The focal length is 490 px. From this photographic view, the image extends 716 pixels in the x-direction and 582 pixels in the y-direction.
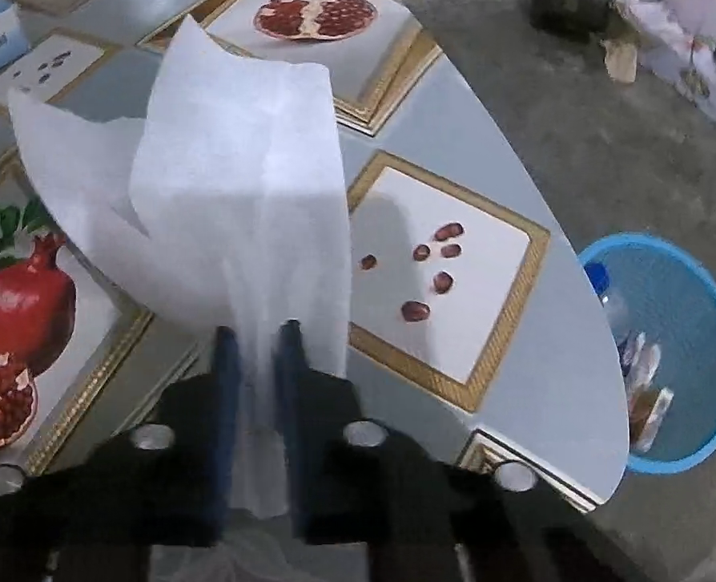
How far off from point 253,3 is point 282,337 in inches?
7.77

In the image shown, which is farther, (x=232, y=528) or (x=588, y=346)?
(x=588, y=346)

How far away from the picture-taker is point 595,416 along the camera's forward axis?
0.129 metres

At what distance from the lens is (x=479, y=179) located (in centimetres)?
16.4

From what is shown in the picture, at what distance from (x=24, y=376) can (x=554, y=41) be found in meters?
1.252

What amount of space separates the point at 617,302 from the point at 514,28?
839mm

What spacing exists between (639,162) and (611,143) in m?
0.069

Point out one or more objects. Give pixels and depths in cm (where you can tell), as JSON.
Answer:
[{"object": "blue basket", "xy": [675, 349]}, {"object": "white tissue", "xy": [249, 180], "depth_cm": 13.9}]

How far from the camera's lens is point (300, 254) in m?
0.135

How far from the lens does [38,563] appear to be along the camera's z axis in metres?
0.054

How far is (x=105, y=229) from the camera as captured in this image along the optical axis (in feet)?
0.423

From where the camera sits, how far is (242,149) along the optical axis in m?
0.142

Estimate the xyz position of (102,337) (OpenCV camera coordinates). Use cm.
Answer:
(-7.3, 1.5, 12.9)

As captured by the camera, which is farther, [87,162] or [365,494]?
[87,162]

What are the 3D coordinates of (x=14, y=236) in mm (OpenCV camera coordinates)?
(-123, -17, 146)

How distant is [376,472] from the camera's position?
0.075m

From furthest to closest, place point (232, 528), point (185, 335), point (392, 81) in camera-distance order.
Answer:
point (392, 81)
point (185, 335)
point (232, 528)

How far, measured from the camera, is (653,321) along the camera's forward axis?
525mm
